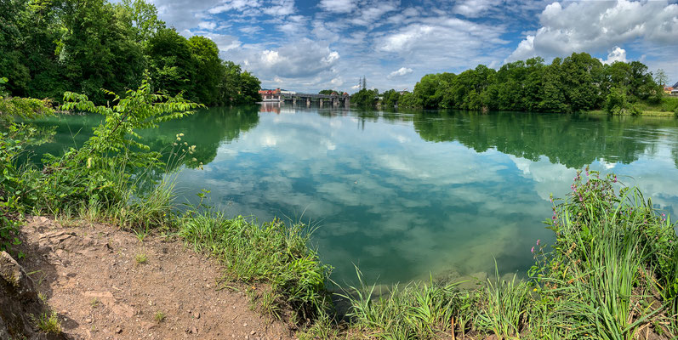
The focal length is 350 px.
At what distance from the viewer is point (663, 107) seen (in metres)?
62.6

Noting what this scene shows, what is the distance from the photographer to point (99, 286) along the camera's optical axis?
10.8 ft

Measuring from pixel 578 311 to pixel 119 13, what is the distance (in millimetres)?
48073

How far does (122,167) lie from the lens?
5871 mm

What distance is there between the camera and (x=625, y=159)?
16.8 metres

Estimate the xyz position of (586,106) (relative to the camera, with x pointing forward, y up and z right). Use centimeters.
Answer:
(6831, 1228, 4797)

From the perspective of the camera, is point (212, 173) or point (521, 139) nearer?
point (212, 173)

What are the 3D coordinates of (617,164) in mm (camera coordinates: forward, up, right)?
(15484, 243, 12219)

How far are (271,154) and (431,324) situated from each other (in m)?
13.5

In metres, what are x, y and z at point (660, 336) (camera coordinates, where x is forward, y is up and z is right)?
(3.01, -1.42, 2.74)

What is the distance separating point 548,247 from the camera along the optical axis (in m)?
6.66

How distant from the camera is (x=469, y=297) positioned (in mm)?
4164

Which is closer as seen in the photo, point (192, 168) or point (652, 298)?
point (652, 298)

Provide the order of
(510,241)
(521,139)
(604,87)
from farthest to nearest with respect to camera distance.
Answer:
(604,87) → (521,139) → (510,241)

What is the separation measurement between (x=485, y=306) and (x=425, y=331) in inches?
34.1

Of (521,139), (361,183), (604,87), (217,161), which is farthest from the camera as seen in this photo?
(604,87)

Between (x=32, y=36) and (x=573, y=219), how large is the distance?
37942 millimetres

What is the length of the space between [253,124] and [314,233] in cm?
2676

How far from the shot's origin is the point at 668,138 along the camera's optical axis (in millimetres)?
25672

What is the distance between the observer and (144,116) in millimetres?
5203

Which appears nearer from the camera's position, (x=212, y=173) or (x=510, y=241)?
(x=510, y=241)

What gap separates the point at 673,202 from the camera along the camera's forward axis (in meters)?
9.57

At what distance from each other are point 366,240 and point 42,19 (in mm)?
35465
